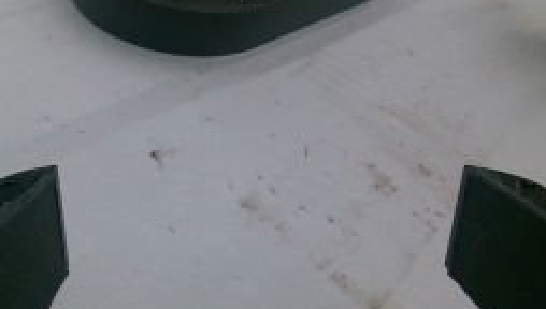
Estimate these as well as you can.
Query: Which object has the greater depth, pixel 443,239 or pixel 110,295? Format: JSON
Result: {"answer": "pixel 443,239"}
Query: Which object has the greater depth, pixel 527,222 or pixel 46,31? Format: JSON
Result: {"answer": "pixel 46,31"}
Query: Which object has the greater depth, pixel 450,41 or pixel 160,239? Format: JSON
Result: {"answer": "pixel 450,41"}
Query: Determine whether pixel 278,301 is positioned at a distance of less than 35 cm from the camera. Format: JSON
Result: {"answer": true}
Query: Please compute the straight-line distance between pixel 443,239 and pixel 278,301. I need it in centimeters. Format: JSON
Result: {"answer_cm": 9.5}
